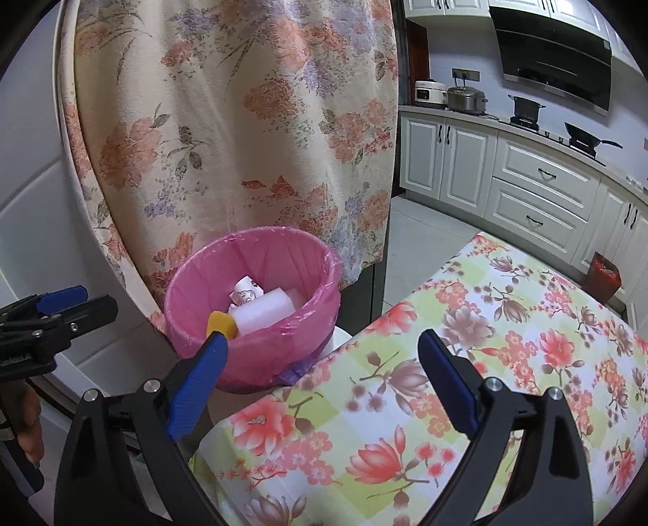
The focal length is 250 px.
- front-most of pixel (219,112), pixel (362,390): pixel (362,390)
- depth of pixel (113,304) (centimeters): 12.1
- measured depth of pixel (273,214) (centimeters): 44.5
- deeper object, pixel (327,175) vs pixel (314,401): pixel (327,175)
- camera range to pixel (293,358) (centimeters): 25.8
